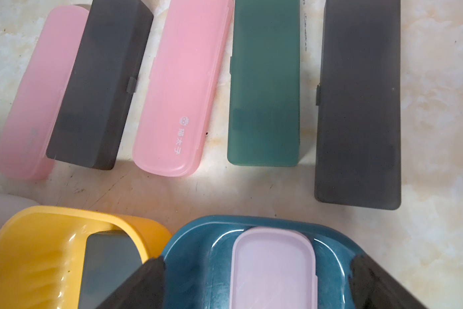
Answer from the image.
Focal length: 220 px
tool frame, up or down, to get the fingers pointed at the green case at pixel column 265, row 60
It's up.
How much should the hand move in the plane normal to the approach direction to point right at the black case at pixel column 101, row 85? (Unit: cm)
Move the gripper 19.0cm left and 3.2cm up.
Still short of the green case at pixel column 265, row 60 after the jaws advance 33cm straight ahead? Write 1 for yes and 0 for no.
0
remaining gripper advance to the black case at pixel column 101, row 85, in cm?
I'd say 20.8cm.
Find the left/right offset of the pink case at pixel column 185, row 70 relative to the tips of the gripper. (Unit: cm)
Around 8.6cm left.
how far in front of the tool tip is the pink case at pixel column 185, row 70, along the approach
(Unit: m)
Around 0.206m forward.
